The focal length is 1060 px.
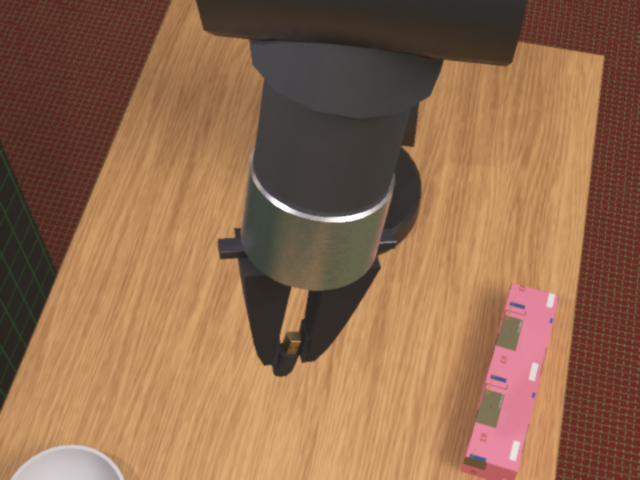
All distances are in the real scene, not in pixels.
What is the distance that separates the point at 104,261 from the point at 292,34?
0.685 m

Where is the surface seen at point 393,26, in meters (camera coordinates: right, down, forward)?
(0.027, -0.078, 0.386)

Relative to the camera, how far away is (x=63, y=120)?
2.317m

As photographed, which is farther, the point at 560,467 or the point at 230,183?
the point at 560,467

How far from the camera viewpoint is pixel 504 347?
953 millimetres

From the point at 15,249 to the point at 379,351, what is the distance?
3.220ft

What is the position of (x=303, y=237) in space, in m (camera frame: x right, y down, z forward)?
(-0.008, -0.001, 0.493)

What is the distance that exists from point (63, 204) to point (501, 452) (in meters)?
1.493

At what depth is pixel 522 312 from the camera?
3.188ft

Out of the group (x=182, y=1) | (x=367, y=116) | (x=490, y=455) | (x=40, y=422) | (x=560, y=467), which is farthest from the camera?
(x=560, y=467)

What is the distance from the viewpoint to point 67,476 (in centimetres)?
92.1

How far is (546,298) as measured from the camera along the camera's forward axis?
38.56 inches

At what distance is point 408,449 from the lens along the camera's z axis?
3.098 ft

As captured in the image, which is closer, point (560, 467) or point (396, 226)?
point (396, 226)

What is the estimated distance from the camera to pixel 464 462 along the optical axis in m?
0.912

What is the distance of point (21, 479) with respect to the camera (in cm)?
89.9

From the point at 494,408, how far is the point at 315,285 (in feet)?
1.482
